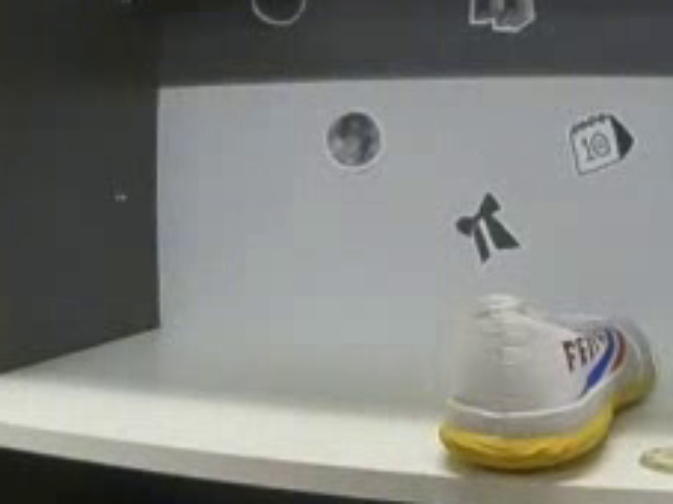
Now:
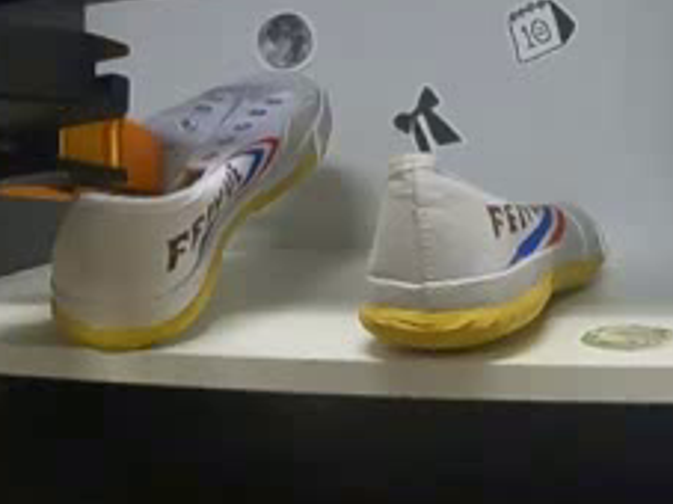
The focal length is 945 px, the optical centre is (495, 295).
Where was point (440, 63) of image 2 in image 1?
[502, 170]
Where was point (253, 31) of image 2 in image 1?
[323, 127]
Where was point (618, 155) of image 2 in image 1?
[670, 272]
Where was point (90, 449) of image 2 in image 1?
out of view
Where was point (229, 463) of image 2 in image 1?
out of view
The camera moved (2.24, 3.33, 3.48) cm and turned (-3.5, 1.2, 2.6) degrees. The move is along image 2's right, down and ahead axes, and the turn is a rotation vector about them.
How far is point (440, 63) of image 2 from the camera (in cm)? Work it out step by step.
Same point in image 1: (502, 170)
Lens distortion: too large to triangulate
Depth by eye ≈ 58.1 cm
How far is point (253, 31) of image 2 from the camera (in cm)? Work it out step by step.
Same point in image 1: (323, 127)
Lens distortion: too large to triangulate
Depth by eye ≈ 59.1 cm
